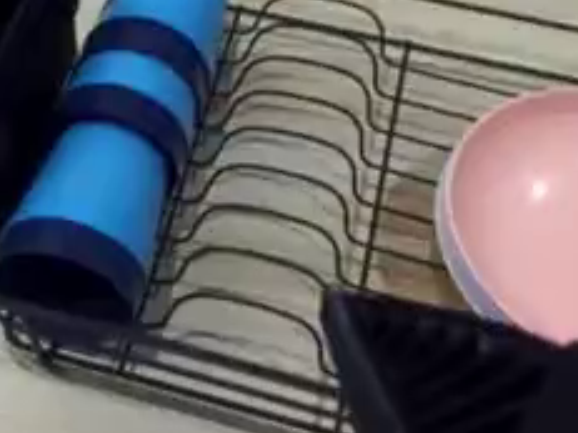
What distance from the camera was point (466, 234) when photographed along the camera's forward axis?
1.640 ft

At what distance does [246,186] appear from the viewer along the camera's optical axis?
0.544 meters

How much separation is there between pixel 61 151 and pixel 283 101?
183mm

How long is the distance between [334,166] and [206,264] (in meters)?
0.104

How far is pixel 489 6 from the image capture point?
659 millimetres

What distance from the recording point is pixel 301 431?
466 millimetres

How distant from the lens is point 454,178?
0.492 m

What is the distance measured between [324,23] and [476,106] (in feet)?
0.367

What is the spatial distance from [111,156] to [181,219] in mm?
96

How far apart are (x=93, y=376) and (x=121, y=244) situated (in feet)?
0.303

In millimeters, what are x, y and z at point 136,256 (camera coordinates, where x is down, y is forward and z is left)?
(18, 415, 70)

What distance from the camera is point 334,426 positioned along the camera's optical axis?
471mm

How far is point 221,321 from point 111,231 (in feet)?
0.355

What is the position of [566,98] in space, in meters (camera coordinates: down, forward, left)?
(-0.064, 0.540, -0.147)

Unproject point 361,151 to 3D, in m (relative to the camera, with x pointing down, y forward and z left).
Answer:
(-0.039, 0.570, -0.041)

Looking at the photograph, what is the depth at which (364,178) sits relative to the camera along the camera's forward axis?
0.558 meters

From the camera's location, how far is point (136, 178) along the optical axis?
0.435 metres

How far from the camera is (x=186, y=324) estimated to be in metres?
0.489
